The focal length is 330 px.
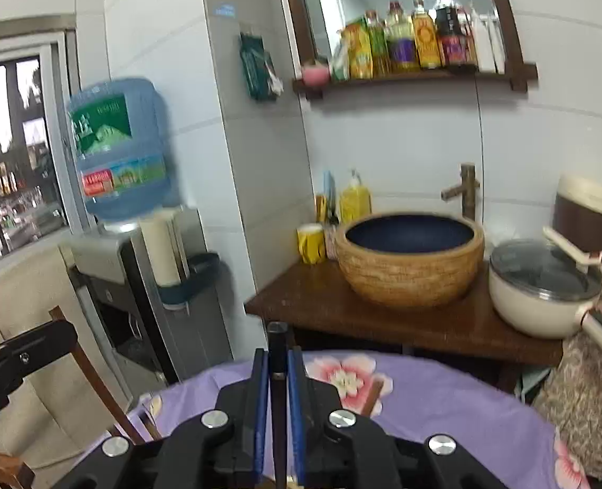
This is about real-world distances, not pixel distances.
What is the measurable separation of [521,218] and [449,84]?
0.450 metres

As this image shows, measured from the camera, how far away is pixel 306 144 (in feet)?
3.598

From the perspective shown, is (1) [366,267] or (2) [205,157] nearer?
(1) [366,267]

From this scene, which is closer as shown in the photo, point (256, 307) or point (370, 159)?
point (256, 307)

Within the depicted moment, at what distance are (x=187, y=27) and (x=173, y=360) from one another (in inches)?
36.60

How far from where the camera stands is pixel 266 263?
3.061ft

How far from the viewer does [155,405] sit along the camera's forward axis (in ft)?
1.578

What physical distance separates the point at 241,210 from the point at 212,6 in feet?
1.888

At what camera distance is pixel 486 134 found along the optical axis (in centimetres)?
80.3

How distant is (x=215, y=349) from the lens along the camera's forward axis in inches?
39.06

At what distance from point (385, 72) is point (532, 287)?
680 mm

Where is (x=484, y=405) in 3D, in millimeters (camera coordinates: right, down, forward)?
(286, 235, 392)

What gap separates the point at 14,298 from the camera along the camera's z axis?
65.6 centimetres

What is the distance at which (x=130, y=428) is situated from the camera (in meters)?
0.178

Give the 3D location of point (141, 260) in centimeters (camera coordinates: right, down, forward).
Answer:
(-38.8, 3.4, 72.5)

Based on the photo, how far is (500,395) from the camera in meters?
0.400

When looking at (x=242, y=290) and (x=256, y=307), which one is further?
(x=242, y=290)

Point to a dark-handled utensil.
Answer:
(279,424)
